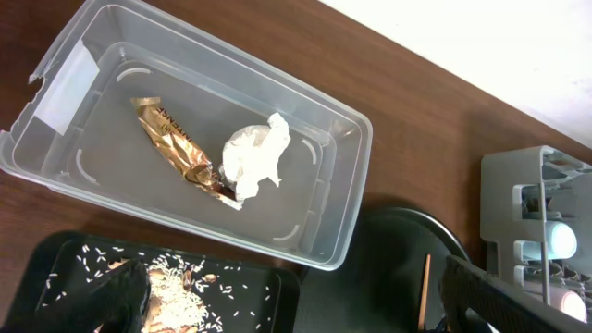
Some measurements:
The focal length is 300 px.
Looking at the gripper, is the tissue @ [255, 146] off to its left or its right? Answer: Left.
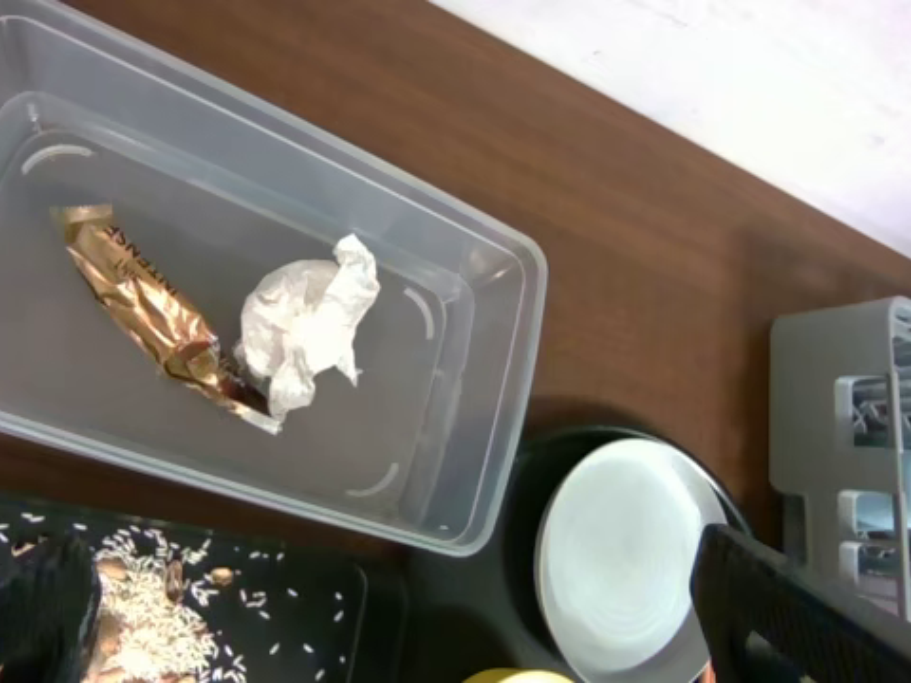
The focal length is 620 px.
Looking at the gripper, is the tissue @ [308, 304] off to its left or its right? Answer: Left.
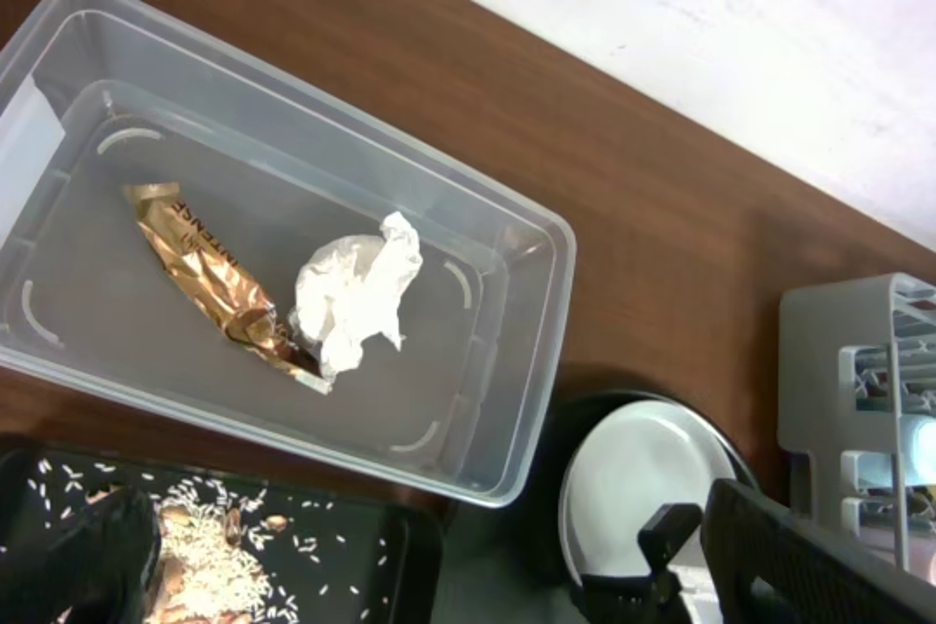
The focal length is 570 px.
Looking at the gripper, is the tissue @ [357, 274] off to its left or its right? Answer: Left.
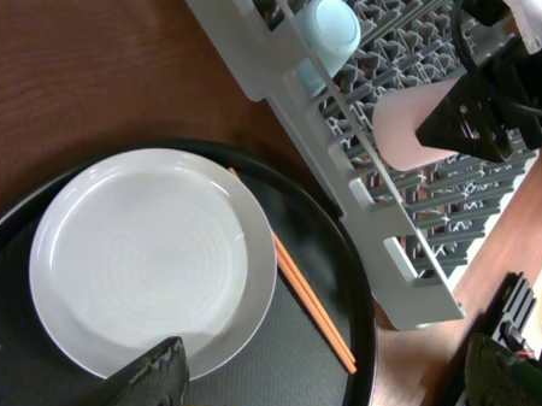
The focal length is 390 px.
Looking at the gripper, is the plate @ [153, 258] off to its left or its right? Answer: Left.
